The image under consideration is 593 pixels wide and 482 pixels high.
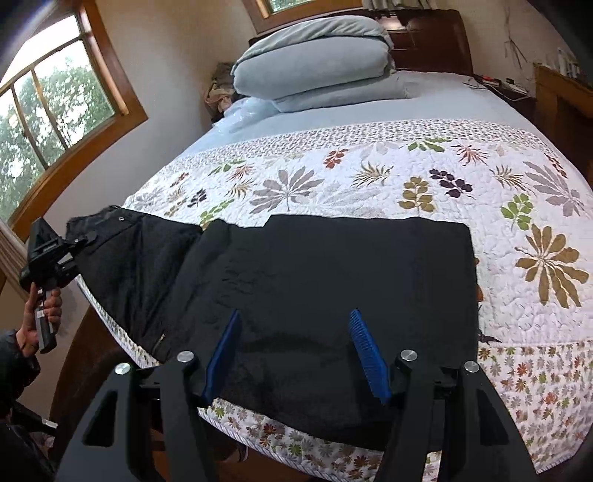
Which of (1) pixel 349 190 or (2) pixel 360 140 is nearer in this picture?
(1) pixel 349 190

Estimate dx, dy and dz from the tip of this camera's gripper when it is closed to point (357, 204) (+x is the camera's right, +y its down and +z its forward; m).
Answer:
(0.101, -0.116, 0.233)

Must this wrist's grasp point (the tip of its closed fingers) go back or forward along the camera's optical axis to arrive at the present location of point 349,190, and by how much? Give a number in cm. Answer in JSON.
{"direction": "forward", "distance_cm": 27.3}

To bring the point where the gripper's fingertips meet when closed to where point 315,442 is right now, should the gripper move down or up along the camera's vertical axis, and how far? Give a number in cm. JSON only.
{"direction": "down", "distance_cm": 14.8}

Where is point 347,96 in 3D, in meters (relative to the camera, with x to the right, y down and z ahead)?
(0.222, -0.668, 0.795)

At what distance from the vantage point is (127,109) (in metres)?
1.134

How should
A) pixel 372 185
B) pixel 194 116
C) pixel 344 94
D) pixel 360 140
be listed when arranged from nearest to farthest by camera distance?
pixel 372 185 → pixel 360 140 → pixel 344 94 → pixel 194 116

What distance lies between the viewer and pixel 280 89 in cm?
85.6

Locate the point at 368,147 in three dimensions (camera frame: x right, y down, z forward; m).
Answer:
(0.180, -0.261, 0.503)

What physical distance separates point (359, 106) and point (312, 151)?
426 millimetres

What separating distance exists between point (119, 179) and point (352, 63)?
5.428 ft

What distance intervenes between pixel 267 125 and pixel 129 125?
1253mm

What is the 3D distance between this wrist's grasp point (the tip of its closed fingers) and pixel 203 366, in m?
0.067

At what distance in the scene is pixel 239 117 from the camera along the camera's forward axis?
3.464 ft

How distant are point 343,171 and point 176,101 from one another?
6.467ft

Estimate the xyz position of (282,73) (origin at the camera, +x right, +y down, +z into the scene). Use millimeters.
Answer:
(-59, -792, 779)

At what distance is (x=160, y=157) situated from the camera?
1.539 metres

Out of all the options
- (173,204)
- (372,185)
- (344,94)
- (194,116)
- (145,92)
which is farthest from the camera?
(194,116)

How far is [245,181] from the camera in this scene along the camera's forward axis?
59.2cm

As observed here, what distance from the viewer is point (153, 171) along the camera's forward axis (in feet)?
4.951

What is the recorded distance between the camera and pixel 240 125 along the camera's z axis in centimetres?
103.3

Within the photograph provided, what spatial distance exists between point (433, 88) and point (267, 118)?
88.7 centimetres

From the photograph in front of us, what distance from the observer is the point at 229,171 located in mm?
682

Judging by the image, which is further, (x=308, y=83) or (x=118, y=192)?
(x=118, y=192)

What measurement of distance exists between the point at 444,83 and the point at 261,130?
107.3 centimetres

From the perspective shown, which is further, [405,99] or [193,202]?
[405,99]

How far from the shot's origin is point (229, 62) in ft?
5.433
